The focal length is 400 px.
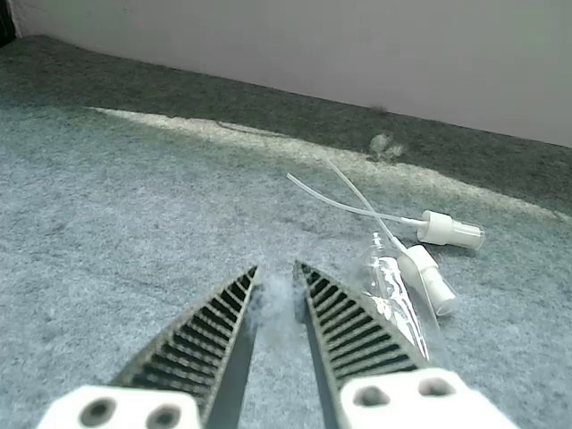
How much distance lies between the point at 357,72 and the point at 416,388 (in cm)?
39.7

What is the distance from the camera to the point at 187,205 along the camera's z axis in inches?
11.87

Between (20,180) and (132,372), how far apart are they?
28.3cm

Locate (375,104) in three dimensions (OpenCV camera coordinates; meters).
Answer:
(0.098, -0.120, 0.442)

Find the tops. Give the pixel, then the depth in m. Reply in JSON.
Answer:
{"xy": [450, 231], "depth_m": 0.282}

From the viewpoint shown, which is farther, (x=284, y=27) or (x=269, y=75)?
(x=269, y=75)

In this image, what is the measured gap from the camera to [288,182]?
33.2 centimetres

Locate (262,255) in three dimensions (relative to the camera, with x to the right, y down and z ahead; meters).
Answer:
(-0.016, 0.028, 0.271)

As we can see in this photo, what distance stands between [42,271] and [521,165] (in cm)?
40.2

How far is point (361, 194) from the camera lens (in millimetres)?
329

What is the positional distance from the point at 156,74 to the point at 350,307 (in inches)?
16.84

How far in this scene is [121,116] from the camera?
0.39m

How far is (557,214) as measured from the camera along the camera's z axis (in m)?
0.33

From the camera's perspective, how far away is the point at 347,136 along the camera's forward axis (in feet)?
1.30

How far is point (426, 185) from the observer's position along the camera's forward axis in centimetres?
34.5

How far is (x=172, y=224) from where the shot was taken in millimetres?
285

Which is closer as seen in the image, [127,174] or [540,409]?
[540,409]

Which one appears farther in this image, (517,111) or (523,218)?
(517,111)
